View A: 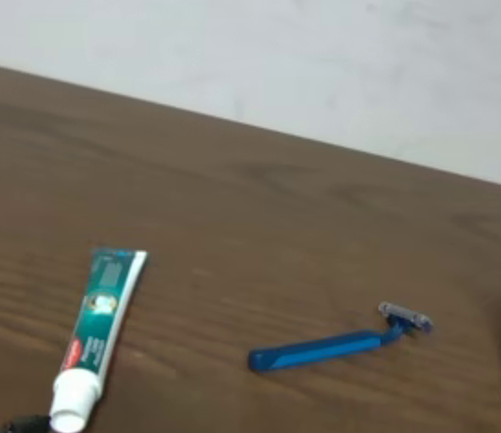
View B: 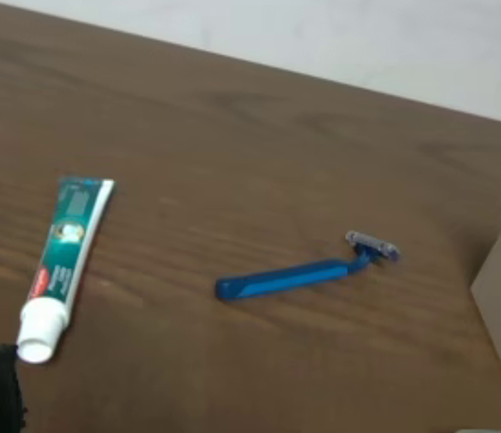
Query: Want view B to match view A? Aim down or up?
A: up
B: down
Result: A
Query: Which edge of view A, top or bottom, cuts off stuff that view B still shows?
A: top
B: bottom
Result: B
